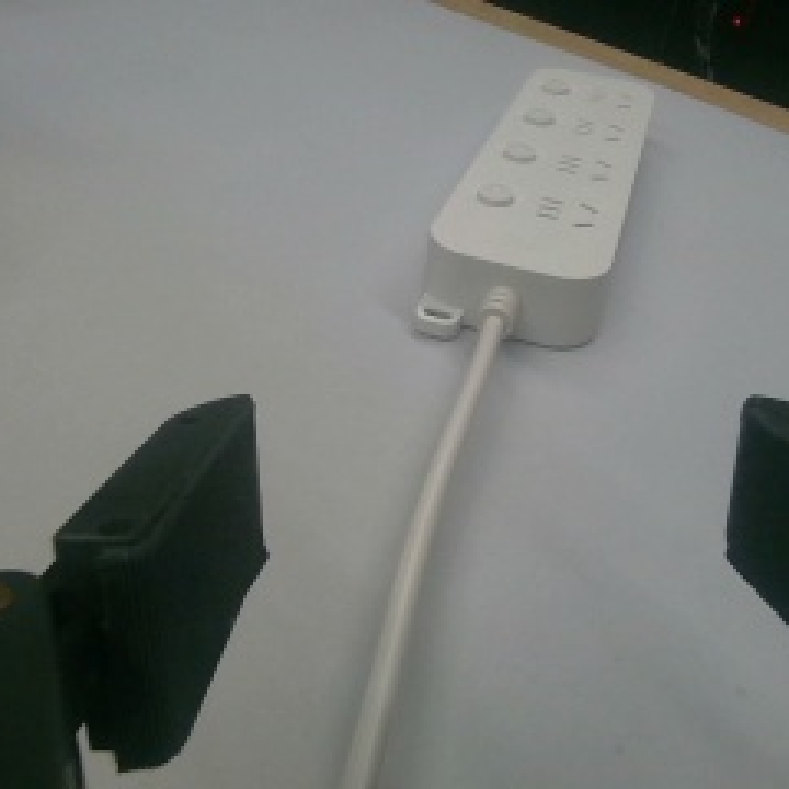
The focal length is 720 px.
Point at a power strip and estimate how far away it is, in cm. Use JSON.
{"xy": [527, 228], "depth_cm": 26.3}
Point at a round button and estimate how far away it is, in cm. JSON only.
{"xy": [498, 195], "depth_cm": 27.5}
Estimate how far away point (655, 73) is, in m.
0.531
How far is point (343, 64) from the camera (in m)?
0.462
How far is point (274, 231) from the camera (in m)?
0.308
